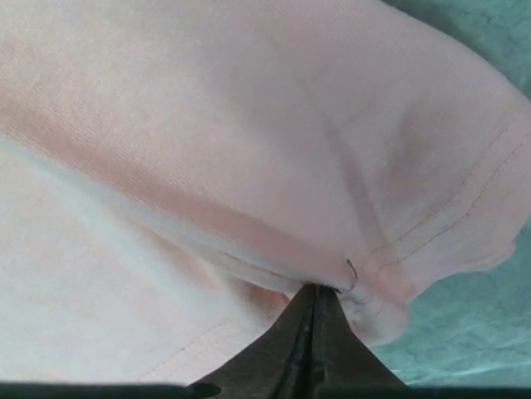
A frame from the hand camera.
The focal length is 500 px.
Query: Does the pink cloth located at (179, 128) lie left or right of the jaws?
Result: Left
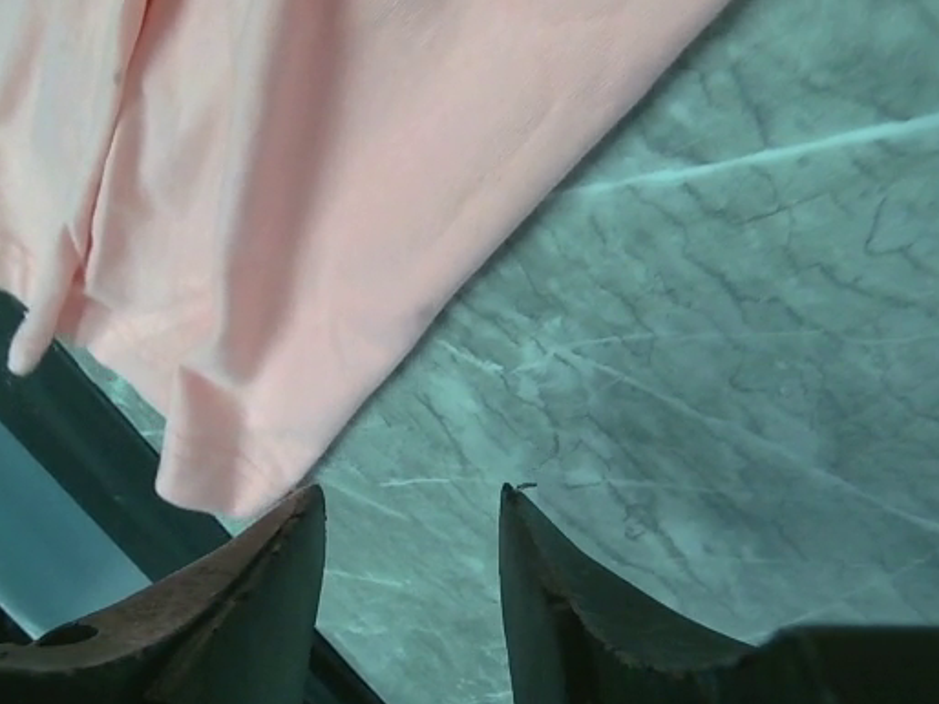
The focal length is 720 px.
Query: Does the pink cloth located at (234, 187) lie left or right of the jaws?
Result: Left
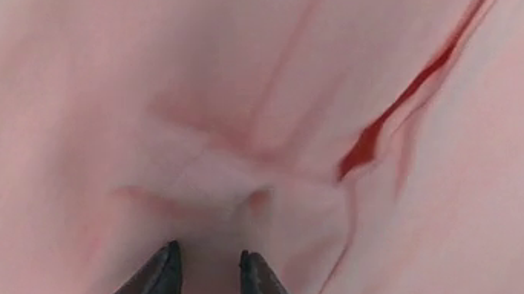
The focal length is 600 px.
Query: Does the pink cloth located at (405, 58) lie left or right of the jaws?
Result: Right
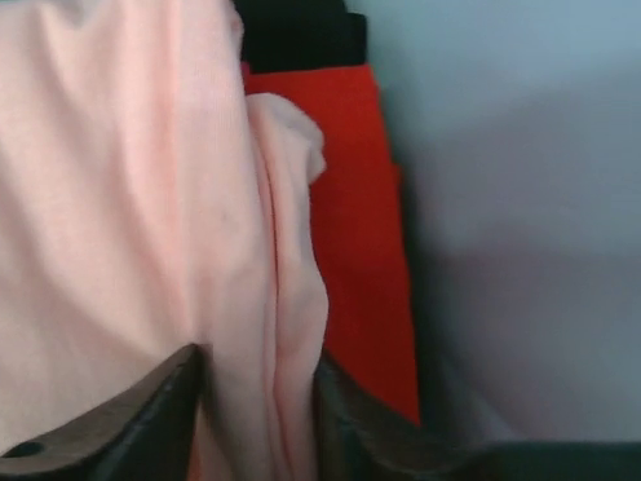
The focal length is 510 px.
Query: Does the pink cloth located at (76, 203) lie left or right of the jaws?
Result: Left
